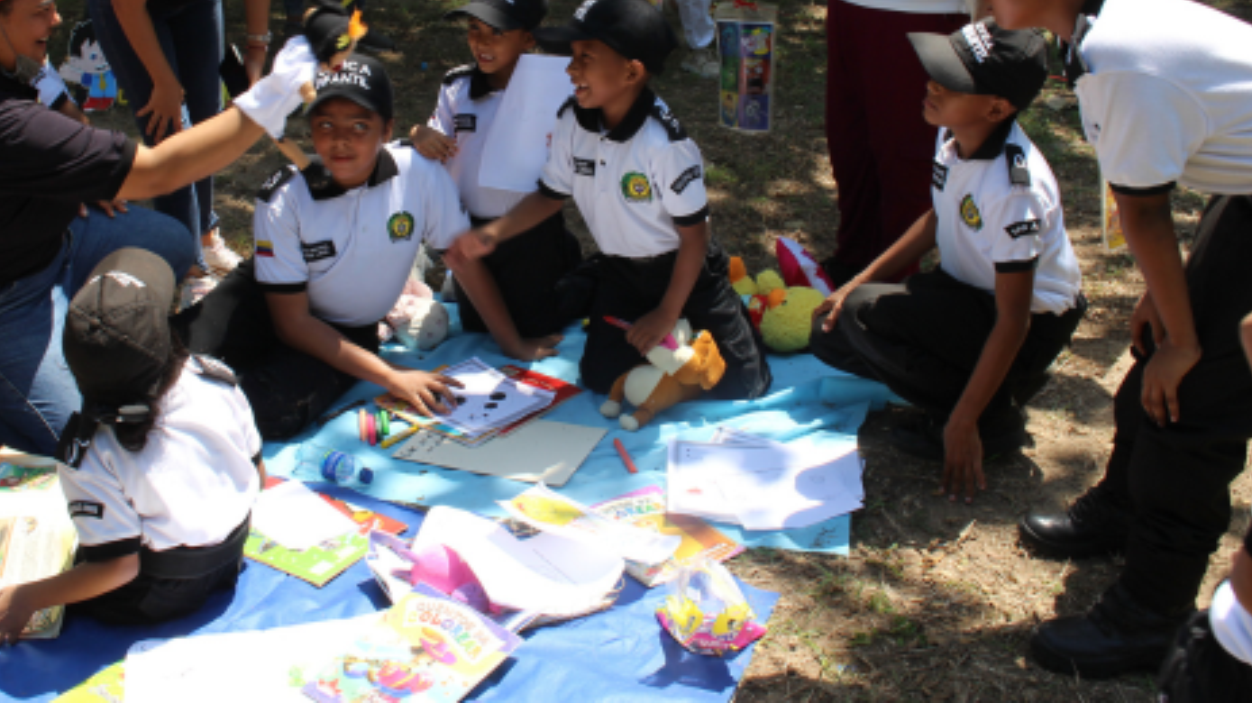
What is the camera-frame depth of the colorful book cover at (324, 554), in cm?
289.0
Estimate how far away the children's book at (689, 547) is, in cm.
296.5
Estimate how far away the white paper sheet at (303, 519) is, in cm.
300.3
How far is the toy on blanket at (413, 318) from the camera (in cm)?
395.9
